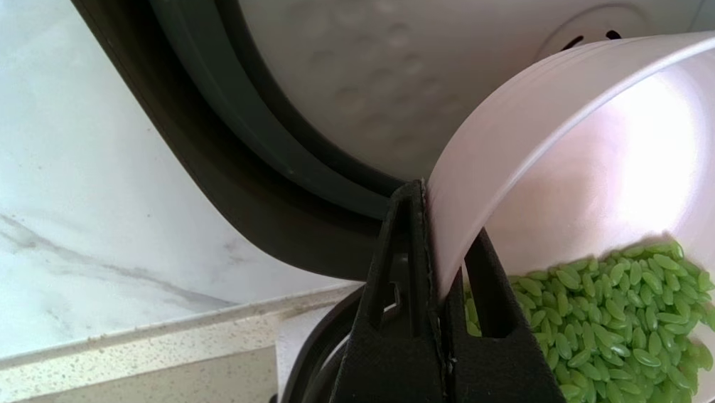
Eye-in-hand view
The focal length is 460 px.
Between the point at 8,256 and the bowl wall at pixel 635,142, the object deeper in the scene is the point at 8,256.
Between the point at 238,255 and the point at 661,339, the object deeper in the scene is the point at 238,255.
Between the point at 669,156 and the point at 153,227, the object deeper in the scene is the point at 153,227.
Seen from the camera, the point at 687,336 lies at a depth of 15.8 cm.
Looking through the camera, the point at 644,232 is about 16.6 cm away.
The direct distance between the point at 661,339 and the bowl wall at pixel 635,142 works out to 7.0 cm.
